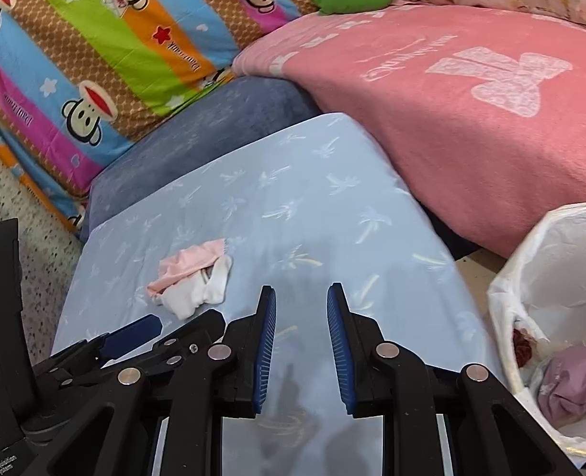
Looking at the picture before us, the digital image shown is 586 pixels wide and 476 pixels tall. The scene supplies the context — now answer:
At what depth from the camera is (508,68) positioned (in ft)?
1.116

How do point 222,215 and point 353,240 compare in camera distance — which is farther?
point 222,215

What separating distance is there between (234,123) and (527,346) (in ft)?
2.574

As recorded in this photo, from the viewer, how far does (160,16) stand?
0.695m

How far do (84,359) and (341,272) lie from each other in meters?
0.243

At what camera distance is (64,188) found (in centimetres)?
81.7

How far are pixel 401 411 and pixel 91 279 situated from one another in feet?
2.020

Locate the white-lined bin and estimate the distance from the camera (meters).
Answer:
(538, 248), 0.206 meters

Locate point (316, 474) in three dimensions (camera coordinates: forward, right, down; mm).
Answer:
(182, 17, 192)

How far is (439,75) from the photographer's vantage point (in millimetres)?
383

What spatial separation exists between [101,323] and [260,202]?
328 millimetres

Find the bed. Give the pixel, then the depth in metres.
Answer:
[514, 133], 0.272 metres

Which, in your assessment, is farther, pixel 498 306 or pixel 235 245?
pixel 235 245

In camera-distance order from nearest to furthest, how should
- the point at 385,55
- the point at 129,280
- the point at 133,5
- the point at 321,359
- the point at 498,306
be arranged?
1. the point at 498,306
2. the point at 321,359
3. the point at 129,280
4. the point at 385,55
5. the point at 133,5

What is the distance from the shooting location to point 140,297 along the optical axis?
0.394 m

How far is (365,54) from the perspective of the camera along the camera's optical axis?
54.5cm

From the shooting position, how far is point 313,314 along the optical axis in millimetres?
281

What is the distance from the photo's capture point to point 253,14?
0.866 m

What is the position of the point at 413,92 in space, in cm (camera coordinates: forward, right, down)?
(39.2, 18.7, -22.4)
